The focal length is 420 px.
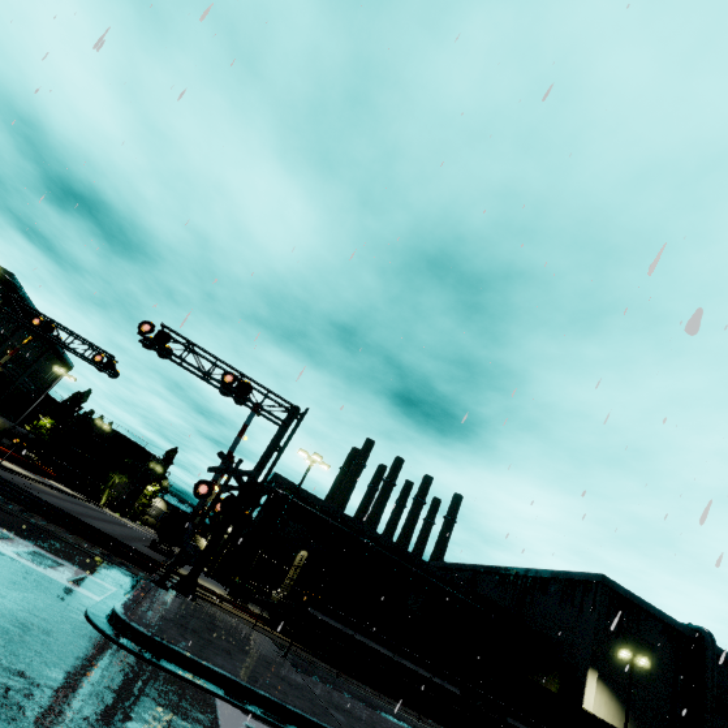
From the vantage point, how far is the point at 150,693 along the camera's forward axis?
5.63 m

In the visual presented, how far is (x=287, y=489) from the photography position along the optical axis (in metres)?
40.9

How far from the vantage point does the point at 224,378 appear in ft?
60.6

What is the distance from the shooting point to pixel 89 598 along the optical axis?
8.80 metres

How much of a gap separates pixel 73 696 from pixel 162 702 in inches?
61.2

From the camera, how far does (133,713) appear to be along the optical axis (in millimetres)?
4811

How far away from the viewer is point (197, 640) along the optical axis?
9.04 metres

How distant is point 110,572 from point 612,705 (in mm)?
42530

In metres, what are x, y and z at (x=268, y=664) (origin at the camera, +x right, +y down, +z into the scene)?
(-2.59, 8.17, 10.76)

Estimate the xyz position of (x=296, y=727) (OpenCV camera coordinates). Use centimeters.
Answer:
(-129, 688, 746)

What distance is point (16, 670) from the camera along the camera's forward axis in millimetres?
4336

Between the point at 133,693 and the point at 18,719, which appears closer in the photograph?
the point at 18,719

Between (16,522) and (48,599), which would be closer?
(48,599)

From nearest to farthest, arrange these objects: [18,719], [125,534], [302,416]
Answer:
[18,719], [302,416], [125,534]

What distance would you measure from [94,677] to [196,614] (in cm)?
835

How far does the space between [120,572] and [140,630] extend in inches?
357

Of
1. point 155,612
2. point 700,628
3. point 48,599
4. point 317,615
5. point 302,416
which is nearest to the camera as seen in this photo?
point 48,599

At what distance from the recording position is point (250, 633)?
14771mm

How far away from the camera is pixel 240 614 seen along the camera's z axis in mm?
18511

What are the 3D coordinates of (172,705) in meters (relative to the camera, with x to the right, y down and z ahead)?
(-2.75, 4.91, 5.65)

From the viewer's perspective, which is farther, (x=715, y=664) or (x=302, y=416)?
(x=715, y=664)

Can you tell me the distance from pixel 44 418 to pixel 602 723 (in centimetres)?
8955

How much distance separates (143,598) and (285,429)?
9.53m
